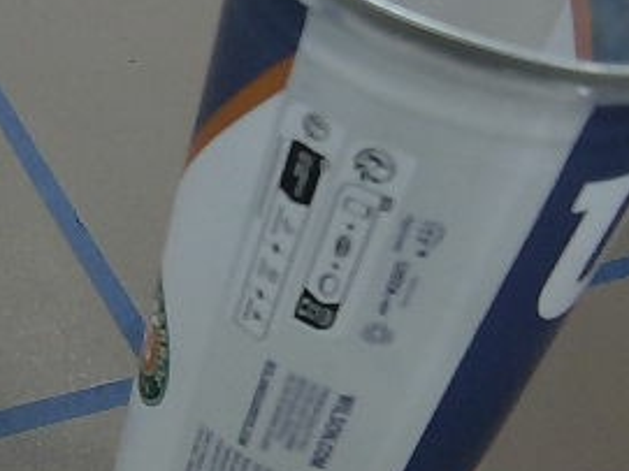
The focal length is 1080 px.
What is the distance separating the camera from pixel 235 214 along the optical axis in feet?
0.566

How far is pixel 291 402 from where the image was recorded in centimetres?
18.5

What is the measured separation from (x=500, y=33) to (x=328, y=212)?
0.063 metres

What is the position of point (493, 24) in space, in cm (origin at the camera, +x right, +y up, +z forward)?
(3.2, 3.8, 20.3)

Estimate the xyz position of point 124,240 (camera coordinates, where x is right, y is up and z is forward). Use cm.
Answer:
(-7.3, -0.2, 41.1)

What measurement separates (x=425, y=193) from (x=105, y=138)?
0.321 meters

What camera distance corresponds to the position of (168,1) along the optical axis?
55.7 cm

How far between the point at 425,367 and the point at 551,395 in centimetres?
24.6

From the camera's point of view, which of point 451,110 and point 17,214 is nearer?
point 451,110

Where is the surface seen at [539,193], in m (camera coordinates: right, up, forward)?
(0.030, 0.006, 0.155)

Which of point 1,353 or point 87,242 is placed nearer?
point 1,353

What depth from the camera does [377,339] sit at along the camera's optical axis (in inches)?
6.77

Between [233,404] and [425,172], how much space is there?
0.205 feet

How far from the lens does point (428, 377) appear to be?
0.178m

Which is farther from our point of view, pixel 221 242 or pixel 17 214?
pixel 17 214

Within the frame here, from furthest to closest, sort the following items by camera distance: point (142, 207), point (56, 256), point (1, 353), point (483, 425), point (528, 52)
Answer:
point (142, 207) → point (56, 256) → point (1, 353) → point (483, 425) → point (528, 52)

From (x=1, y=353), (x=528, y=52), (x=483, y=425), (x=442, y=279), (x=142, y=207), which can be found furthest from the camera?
(x=142, y=207)

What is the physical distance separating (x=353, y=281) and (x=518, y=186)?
28 mm

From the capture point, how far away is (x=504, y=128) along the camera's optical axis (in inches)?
5.77

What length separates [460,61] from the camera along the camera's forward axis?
0.141 metres

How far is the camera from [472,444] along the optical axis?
0.198m

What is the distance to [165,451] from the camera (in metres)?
0.212
